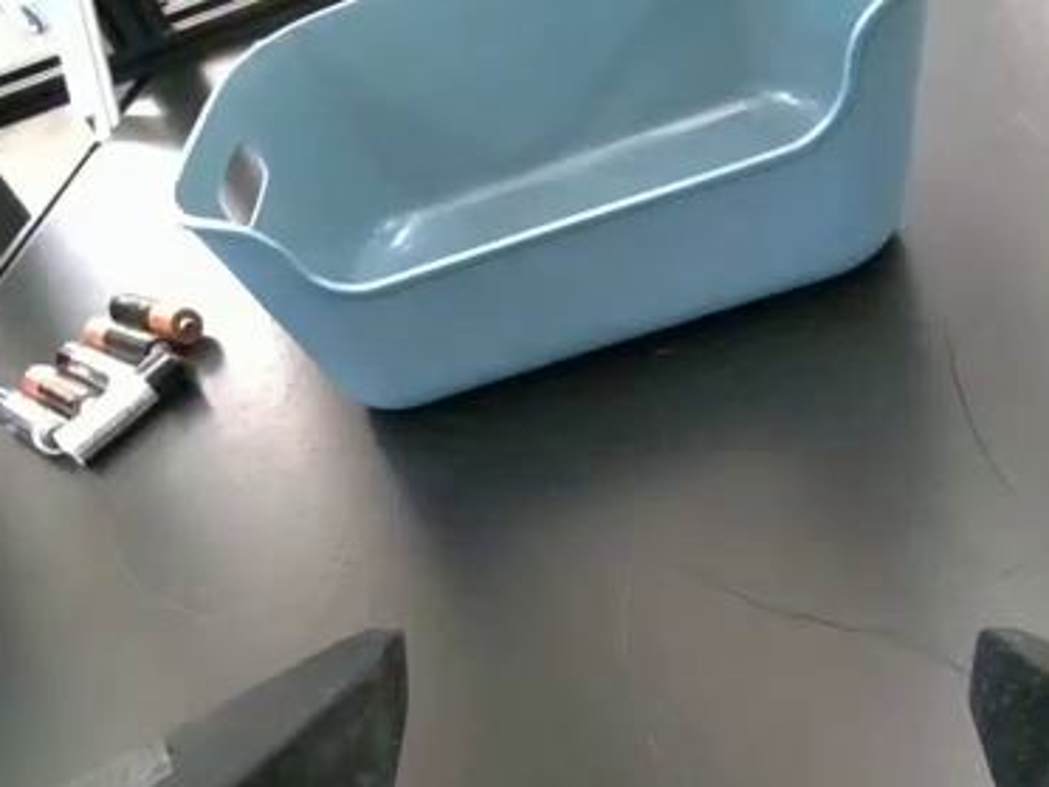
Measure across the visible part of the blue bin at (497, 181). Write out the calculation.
Real size ≈ 19.6 cm
Edges: (179, 204), (903, 204)
Apparent size = 903 - 179 = 724 px
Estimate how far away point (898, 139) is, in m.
0.24
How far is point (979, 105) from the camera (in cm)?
30.6
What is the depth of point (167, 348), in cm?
35.6
